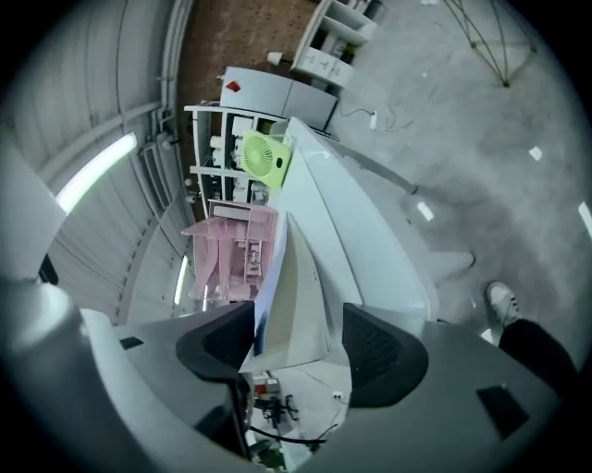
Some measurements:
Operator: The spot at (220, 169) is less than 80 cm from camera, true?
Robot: No.
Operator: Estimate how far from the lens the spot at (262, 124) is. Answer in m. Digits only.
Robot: 1.767
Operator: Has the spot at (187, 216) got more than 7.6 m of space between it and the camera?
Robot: No.
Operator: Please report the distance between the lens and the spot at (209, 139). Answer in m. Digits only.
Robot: 1.985
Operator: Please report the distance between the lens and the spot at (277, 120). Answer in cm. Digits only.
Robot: 154.8
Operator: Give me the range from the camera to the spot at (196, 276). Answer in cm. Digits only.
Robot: 38.8
